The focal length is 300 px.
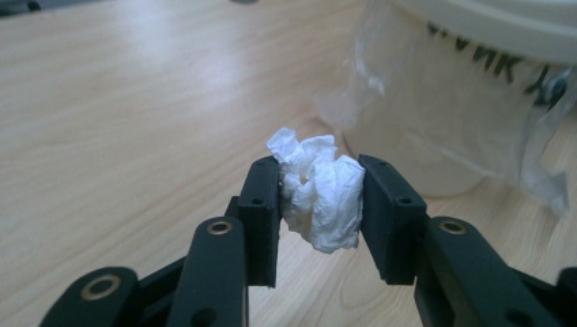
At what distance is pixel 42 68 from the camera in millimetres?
292

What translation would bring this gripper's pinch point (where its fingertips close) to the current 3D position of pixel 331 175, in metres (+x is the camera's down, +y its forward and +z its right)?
(-0.004, -0.021, 0.004)

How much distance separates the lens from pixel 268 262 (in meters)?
0.076

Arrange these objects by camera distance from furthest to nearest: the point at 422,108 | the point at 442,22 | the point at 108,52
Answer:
the point at 108,52
the point at 422,108
the point at 442,22

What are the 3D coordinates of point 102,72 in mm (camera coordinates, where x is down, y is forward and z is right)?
(-92, 297, -188)

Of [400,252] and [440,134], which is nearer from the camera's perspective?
[400,252]

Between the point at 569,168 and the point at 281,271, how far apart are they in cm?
29.7

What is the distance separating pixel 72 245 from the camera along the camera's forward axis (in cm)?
17.9

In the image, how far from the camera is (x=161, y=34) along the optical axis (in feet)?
1.181

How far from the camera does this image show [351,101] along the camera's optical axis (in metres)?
0.215

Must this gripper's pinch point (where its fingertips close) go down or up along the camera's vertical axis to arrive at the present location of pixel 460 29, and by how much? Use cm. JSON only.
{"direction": "up", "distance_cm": 7.2}

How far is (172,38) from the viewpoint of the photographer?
1.168 ft

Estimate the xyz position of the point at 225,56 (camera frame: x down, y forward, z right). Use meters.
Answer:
(-0.124, 0.341, -0.074)

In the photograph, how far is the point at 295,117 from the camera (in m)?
0.282

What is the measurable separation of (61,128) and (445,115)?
28.7 cm

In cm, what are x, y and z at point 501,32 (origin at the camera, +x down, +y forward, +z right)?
(-6.0, 13.4, 9.7)

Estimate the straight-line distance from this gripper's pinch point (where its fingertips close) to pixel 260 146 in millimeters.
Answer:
144

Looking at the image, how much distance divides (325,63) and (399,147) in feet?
0.620

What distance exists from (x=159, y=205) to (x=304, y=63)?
233 mm

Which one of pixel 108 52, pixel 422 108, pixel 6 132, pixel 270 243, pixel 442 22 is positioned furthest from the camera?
pixel 108 52

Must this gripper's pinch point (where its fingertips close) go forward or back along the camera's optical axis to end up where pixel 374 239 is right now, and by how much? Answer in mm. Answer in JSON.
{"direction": "back", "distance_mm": 28}

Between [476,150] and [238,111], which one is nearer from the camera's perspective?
[476,150]

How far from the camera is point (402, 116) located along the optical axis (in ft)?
0.608

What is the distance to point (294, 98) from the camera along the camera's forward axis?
0.991 feet

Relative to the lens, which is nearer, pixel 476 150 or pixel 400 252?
pixel 400 252

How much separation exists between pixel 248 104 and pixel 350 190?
215 millimetres

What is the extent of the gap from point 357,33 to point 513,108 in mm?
107
